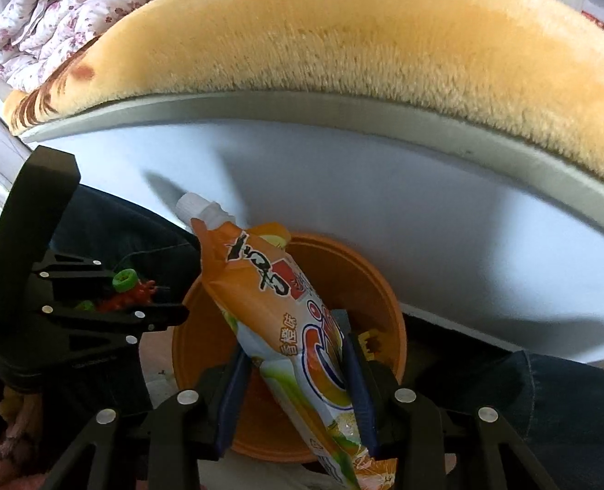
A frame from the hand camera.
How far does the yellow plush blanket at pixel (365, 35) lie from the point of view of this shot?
8.3 centimetres.
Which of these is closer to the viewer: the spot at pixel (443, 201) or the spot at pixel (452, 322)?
The spot at pixel (443, 201).
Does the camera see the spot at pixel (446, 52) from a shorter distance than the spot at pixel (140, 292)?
Yes.
